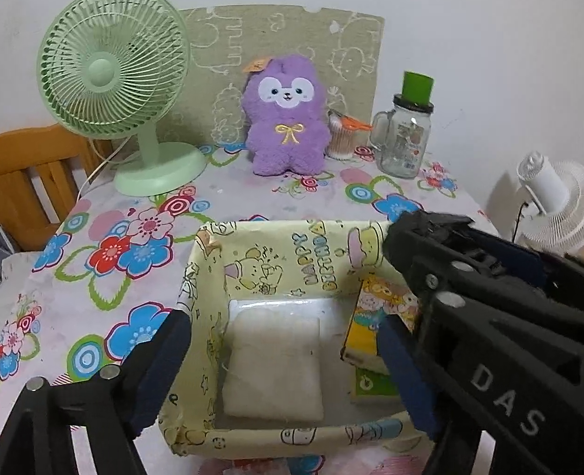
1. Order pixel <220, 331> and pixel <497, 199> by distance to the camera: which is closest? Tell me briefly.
Of pixel <220, 331> and pixel <497, 199>, the shallower in depth is pixel <220, 331>.
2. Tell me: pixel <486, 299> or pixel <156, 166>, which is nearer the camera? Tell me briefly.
Looking at pixel <486, 299> and pixel <156, 166>, the camera sits closer to pixel <486, 299>.
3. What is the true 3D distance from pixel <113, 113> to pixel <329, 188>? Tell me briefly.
Going straight from pixel <113, 113> to pixel <329, 188> covers 33.2cm.
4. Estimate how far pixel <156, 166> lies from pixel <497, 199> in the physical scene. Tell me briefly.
The Euclidean distance from pixel <497, 199> to pixel <156, 166> measures 90.9cm.
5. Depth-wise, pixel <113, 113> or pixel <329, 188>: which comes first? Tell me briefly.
Out of pixel <113, 113> and pixel <329, 188>, closest to the camera is pixel <113, 113>.
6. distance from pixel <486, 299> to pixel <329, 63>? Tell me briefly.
Pixel <329, 63> lies at a distance from pixel <486, 299> of about 53.4cm.
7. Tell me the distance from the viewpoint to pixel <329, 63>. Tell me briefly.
From where the picture was taken, pixel <329, 63> is about 47.0cm away.
